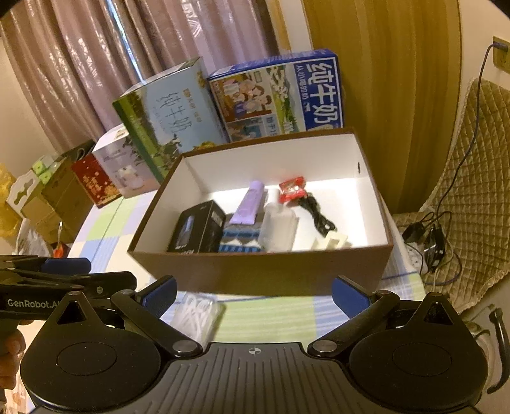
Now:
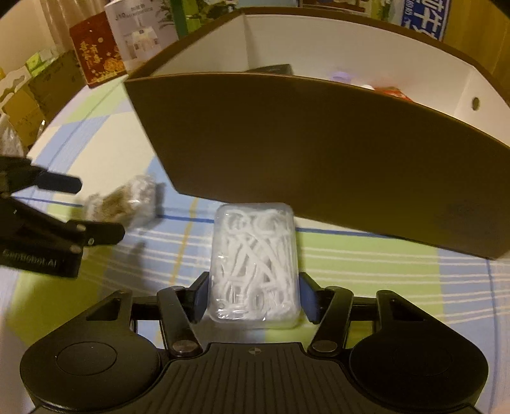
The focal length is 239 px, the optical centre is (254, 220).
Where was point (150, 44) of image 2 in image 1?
[133, 176]
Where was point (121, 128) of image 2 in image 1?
hidden
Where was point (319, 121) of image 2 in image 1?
[201, 264]
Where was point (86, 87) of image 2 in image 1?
[95, 206]
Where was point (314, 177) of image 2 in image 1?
[216, 280]
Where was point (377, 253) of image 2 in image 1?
[267, 307]
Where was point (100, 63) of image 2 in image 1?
[102, 190]
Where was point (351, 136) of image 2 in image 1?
[214, 267]
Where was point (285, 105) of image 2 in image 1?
[187, 261]
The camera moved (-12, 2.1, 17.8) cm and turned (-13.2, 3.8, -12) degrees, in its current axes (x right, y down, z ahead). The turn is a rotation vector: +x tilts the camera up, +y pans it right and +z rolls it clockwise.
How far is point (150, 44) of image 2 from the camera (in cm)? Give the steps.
Same point in image 1: (133, 176)
Lens distortion: too large to triangulate
Depth ≈ 32.4 cm
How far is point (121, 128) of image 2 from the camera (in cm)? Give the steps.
Same point in image 1: hidden, so can't triangulate
Depth ≈ 28.4 cm
